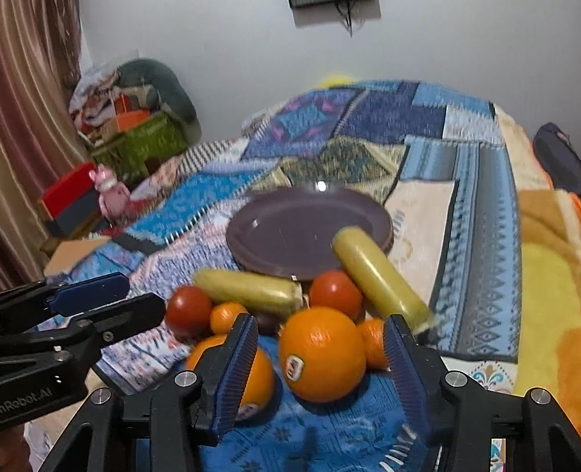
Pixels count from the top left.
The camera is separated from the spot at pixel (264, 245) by 0.344 m.
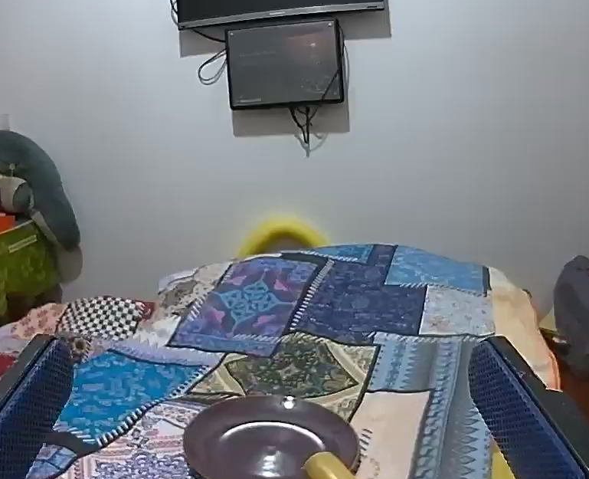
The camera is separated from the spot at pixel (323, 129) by 1.634 m.
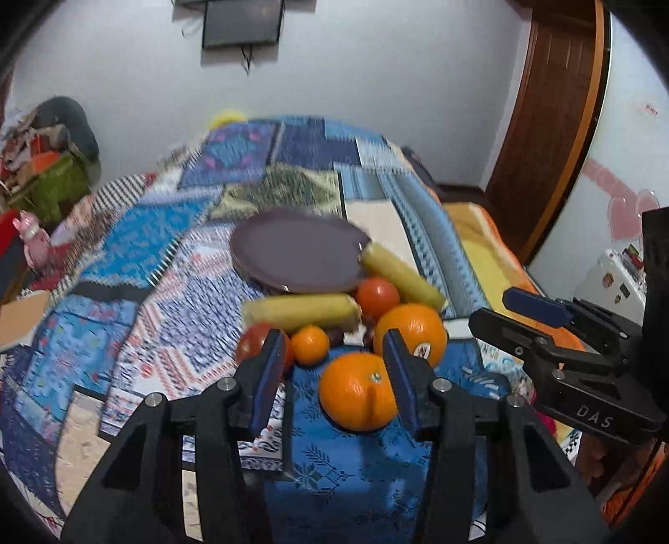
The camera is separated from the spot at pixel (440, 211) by 0.418 m.
